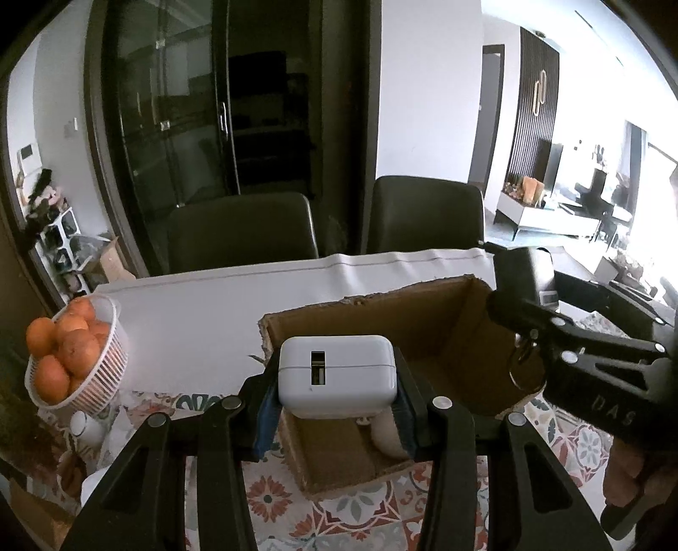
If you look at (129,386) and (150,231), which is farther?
(150,231)

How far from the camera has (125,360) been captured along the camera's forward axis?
1.055 ft

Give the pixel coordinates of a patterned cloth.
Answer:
(360, 517)

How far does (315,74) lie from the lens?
1.041 meters

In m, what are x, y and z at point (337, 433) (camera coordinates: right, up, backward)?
(0.002, -0.167, -0.266)

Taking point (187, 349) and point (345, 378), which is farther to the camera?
point (187, 349)

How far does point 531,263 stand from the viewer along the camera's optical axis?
0.111 meters

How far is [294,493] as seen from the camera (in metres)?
0.217

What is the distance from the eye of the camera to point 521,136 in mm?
1807

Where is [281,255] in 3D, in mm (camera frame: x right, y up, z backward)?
(-124, 74, -575)

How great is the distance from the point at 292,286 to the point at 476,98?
1457 mm

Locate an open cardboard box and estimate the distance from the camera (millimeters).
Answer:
[423, 305], 267 millimeters

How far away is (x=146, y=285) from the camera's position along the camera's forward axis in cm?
48.0

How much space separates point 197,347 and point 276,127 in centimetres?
127.6

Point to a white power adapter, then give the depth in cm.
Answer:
(336, 373), 8.9 cm

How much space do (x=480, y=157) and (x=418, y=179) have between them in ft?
9.433

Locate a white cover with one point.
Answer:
(211, 305)

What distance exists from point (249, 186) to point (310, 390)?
4.909 ft

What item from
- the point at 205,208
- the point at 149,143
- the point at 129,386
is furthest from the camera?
the point at 149,143

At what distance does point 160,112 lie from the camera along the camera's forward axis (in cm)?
89.4

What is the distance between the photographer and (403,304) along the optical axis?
0.840ft
